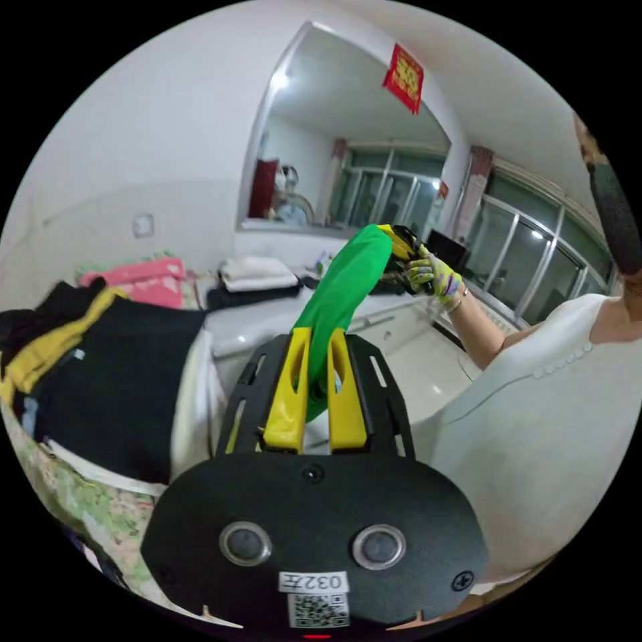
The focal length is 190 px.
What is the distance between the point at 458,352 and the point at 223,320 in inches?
103.08

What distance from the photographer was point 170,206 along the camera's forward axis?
55.6 cm

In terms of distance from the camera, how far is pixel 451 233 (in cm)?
206.3

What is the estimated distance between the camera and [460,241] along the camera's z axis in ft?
6.483

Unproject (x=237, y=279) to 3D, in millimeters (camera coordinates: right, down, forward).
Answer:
(-332, -185, 678)

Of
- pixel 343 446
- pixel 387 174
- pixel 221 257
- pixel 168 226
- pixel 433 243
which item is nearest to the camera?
pixel 343 446

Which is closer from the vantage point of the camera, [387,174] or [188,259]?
[188,259]

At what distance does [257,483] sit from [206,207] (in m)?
1.002

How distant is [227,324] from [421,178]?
11.780ft

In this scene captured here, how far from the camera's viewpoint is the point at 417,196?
99.83 inches

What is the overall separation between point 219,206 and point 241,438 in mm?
990

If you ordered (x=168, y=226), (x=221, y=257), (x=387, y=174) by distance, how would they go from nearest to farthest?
(x=168, y=226) < (x=221, y=257) < (x=387, y=174)

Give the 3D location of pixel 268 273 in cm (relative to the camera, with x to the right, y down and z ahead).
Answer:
(-23.0, -23.1, 76.5)

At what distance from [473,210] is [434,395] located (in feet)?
7.814

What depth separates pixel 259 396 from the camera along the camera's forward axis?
74 mm

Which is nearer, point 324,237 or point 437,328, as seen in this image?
point 324,237

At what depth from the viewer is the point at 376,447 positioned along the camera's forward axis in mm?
58

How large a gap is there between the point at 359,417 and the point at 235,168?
39.93 inches

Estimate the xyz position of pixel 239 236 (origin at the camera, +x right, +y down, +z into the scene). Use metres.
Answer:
(-0.431, -0.470, 0.856)

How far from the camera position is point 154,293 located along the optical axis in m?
0.563

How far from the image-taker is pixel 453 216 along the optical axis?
194.5 centimetres

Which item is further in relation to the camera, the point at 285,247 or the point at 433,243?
the point at 433,243

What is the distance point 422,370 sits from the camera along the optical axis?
172.7 cm
